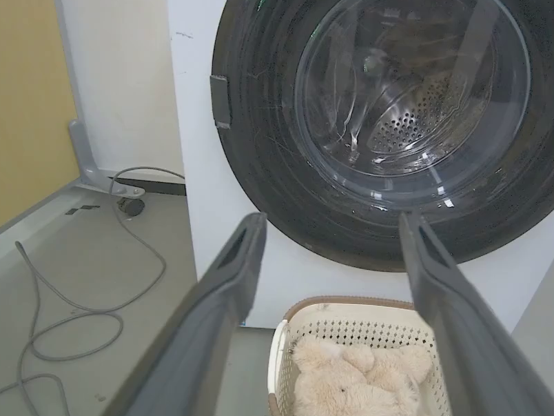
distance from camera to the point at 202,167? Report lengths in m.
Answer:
0.511 metres.
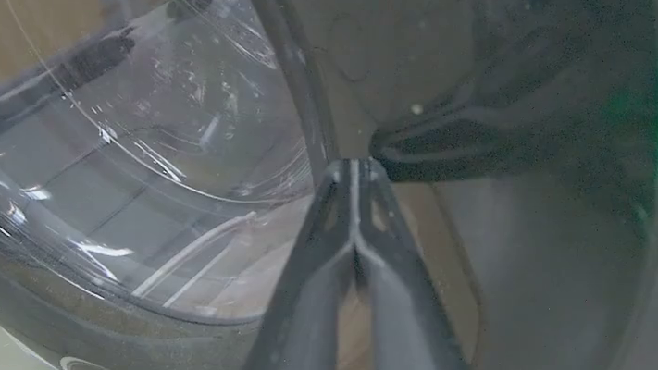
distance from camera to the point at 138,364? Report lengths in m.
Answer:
0.292 metres.
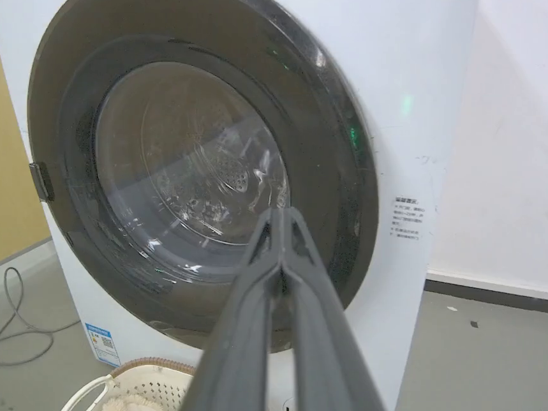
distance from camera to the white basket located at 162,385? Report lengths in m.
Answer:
0.550 metres.
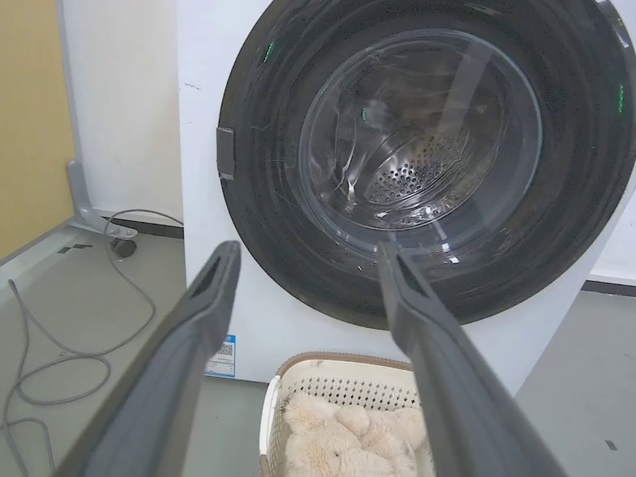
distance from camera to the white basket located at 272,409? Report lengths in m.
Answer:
0.479 metres.
